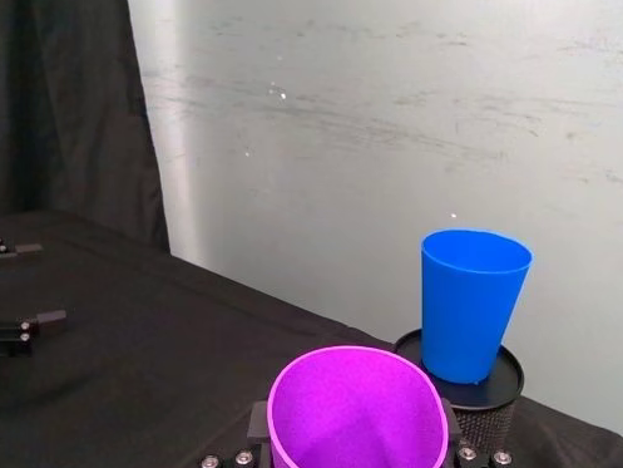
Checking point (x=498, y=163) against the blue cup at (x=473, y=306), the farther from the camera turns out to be point (x=498, y=163).
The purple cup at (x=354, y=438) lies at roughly 164 mm from the camera.
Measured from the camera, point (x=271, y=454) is 138 mm away.
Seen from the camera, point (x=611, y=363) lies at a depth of 668 mm.
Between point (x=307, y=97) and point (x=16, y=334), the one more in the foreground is point (x=16, y=334).
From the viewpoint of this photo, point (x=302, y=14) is 783 mm away.
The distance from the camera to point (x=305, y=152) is 861 mm.
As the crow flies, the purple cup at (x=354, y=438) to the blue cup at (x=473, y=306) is 134 mm.
